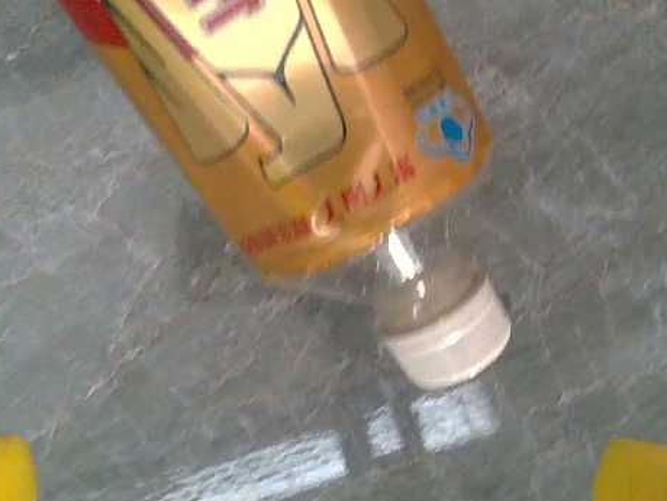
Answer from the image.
Input: Compute the depth of the spot at (x=181, y=450) in camera coordinates.
[A] 18.7 cm
[B] 39.7 cm
Output: [A]
Input: Compute the depth of the gold-labelled bottle at (x=279, y=96) in camera coordinates.
[A] 5.3 cm
[B] 10.2 cm
[C] 2.7 cm
Output: [B]
Input: Compute the depth of the spot at (x=79, y=411) in camera coordinates.
[A] 18.4 cm
[B] 31.6 cm
Output: [A]
Input: Compute the depth of the spot at (x=138, y=280) in camera coordinates.
[A] 17.5 cm
[B] 8.2 cm
[C] 3.9 cm
Output: [A]
